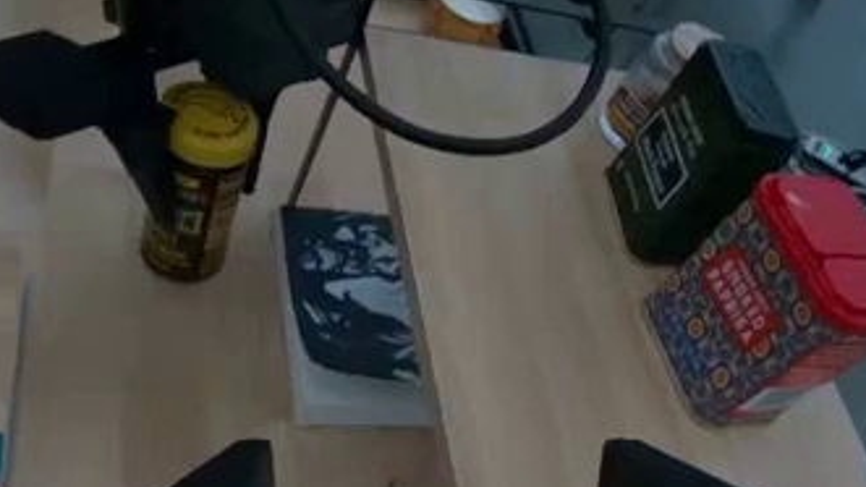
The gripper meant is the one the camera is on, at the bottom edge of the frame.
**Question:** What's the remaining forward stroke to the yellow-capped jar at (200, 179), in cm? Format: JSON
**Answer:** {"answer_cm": 32.0}

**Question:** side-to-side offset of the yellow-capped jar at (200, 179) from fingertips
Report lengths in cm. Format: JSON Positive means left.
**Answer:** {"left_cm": 8.9}

